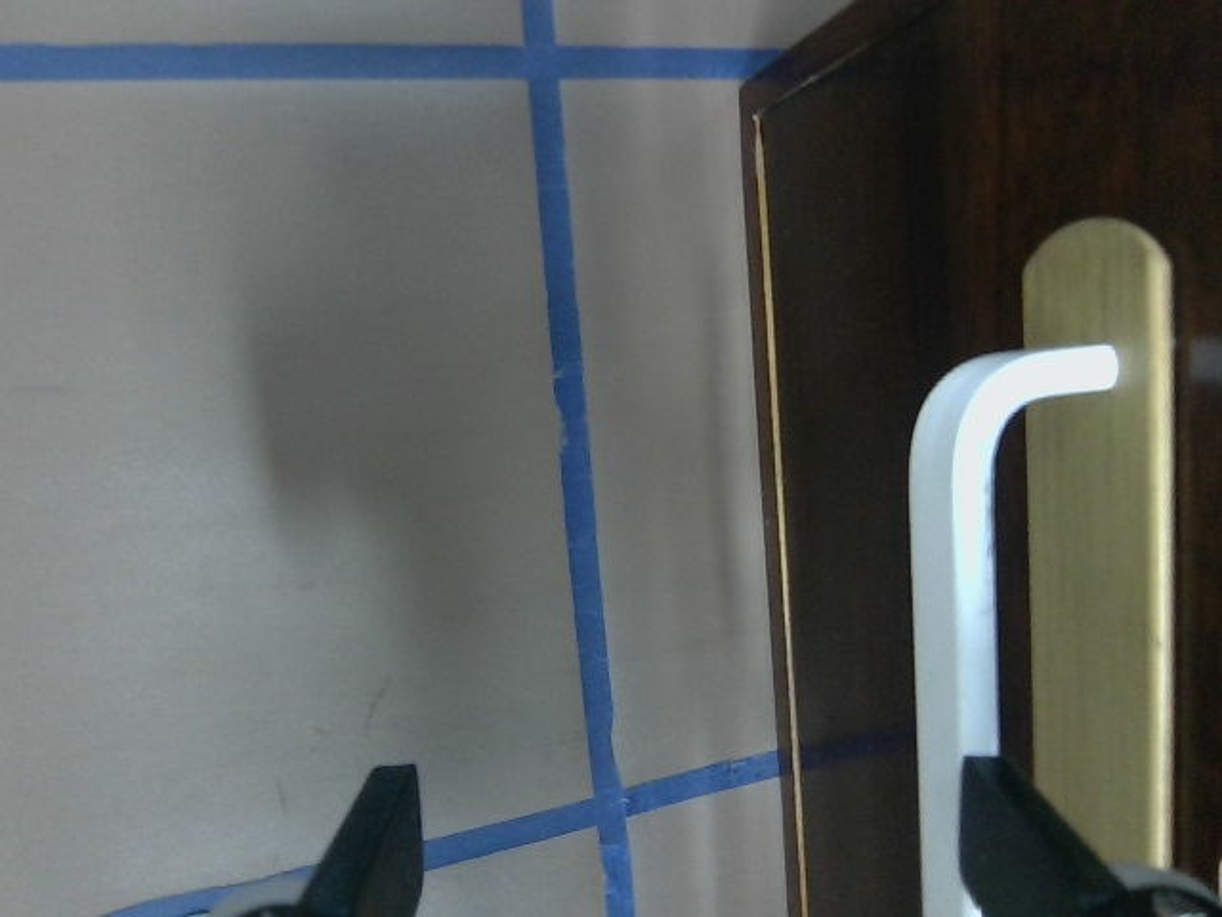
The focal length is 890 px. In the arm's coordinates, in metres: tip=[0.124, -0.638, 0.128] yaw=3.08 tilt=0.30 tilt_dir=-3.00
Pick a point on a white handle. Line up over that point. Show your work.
White handle: pixel (969, 405)
Where the gripper would land: (539, 623)
Error right in the image ~ 0.040 m
Error up in the image ~ 0.067 m
Image right, in the arm's axes = (cos(yaw), sin(yaw)) = (cos(3.08), sin(3.08)) = (-0.998, 0.062)
Image up, in the arm's axes = (-sin(yaw), cos(yaw)) = (-0.062, -0.998)
Move = error right * image right + error up * image up = 0.040 * (-0.998, 0.062) + 0.067 * (-0.062, -0.998) = (-0.044, -0.064) m
Goal = tip + move = (0.124, -0.638) + (-0.044, -0.064) = (0.080, -0.702) m
Distance to move = sqrt((-0.044)**2 + (-0.064)**2) = 0.078 m
Already lined up (within 0.02 m)? 0.078 >= 0.02, so no
